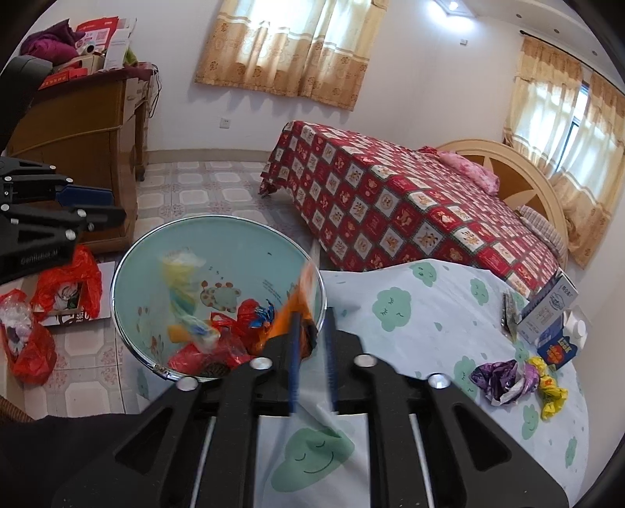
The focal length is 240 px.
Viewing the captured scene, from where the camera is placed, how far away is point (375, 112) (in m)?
2.315

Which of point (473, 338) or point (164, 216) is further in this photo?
point (164, 216)

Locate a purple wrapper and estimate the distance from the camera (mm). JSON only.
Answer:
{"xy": [500, 376], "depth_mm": 173}

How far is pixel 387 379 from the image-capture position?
6.6cm

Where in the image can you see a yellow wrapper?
(549, 391)

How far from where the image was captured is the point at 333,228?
3.401ft

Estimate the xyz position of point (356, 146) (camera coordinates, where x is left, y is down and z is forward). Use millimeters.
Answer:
(-213, -499, 1000)

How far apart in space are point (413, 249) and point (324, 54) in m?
1.992

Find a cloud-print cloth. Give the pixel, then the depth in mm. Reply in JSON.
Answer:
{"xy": [410, 312], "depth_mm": 245}

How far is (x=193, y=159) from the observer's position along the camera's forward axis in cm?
184.4

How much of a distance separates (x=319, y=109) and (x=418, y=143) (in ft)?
4.498

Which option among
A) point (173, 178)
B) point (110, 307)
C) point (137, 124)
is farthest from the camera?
point (173, 178)

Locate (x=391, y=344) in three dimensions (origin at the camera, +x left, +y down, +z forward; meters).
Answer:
(-0.076, 0.082, 0.204)

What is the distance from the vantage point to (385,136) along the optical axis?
2609 millimetres

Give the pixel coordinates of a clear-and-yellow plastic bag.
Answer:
[184, 288]

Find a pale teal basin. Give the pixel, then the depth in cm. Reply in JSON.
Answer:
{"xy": [218, 218], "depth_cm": 29.6}

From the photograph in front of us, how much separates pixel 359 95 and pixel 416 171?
1.665 metres

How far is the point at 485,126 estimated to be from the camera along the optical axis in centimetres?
179.7

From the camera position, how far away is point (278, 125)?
2018mm

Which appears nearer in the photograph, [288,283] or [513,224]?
[288,283]

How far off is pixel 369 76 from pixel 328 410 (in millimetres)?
2766

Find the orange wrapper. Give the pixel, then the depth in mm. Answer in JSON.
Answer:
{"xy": [297, 308], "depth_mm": 120}

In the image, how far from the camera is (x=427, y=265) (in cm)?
33.6
